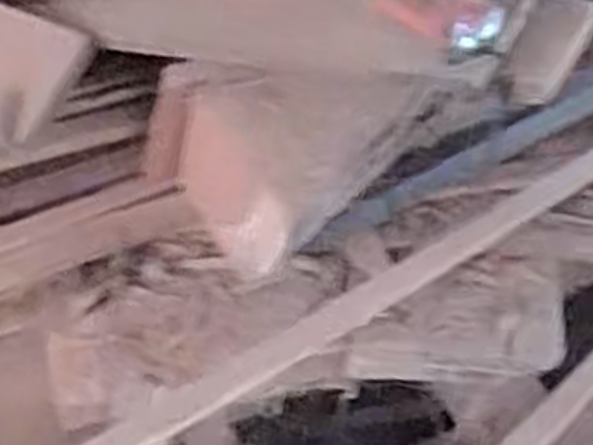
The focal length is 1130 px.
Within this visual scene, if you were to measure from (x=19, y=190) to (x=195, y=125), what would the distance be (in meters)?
0.304

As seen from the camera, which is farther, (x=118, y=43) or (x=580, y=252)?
(x=580, y=252)

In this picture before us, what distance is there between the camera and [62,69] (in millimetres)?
1518

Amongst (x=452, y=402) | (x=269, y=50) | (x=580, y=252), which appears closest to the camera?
(x=269, y=50)

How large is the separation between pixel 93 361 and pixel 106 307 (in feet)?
0.288

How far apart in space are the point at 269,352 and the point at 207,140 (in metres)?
0.309

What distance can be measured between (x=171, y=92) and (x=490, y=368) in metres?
0.594

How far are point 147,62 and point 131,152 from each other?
0.171 metres

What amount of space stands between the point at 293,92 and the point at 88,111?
36.2 centimetres

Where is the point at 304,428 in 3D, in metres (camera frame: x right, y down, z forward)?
(0.015, 0.424, 2.342)

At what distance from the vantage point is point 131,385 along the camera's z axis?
1.536 meters

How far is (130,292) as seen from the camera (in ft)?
5.319

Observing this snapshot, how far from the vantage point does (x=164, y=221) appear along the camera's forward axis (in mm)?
1644

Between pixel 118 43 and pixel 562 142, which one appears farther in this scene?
pixel 562 142

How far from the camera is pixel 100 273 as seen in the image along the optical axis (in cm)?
161.6

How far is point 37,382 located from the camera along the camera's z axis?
1691 millimetres

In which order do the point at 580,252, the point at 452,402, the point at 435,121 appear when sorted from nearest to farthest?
the point at 435,121 → the point at 580,252 → the point at 452,402

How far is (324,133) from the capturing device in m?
1.462

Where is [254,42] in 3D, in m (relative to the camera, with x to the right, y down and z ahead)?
(-0.055, -0.234, 1.467)

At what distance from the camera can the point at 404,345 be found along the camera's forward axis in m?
1.652

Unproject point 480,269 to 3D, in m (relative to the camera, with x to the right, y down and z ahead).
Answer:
(0.273, 0.071, 1.721)

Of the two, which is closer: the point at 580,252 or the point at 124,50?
the point at 124,50

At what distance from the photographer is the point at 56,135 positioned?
1674 millimetres
